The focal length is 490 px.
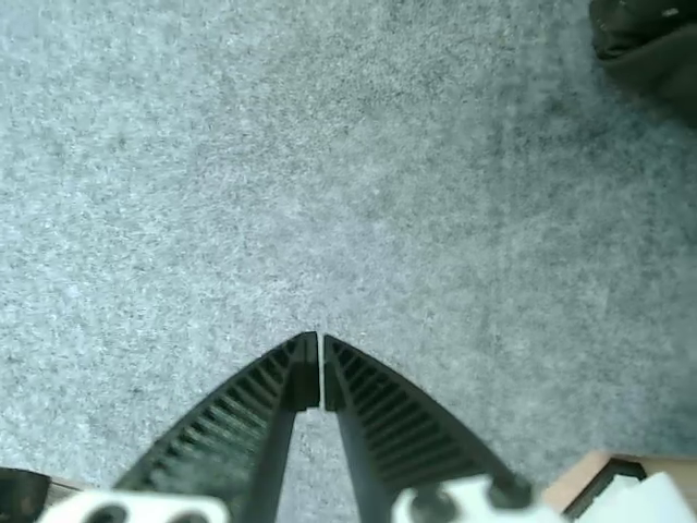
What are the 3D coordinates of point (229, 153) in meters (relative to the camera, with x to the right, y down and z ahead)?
(-0.068, -0.064, 0.287)

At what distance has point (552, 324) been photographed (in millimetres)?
242

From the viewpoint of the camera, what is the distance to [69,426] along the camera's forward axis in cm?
34.8

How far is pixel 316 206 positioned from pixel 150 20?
15.0 cm

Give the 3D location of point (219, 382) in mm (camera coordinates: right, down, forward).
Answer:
(-79, 75, 307)

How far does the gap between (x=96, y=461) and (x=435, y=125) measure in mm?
316

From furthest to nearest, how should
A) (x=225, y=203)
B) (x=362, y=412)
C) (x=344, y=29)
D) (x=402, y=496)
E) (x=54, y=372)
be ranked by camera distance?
(x=54, y=372), (x=225, y=203), (x=344, y=29), (x=362, y=412), (x=402, y=496)

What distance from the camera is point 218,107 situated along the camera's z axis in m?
0.29

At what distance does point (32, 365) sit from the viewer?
352 mm

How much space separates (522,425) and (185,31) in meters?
0.28

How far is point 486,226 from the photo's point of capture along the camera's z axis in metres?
0.25

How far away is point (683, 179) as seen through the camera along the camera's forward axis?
0.22m

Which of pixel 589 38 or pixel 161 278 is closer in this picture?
pixel 589 38

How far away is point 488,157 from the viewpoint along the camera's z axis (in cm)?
24.4

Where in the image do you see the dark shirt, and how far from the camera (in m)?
(648, 37), 0.195 m

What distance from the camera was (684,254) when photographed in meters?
0.22

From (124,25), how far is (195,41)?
5.1 cm

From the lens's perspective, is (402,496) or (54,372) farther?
(54,372)
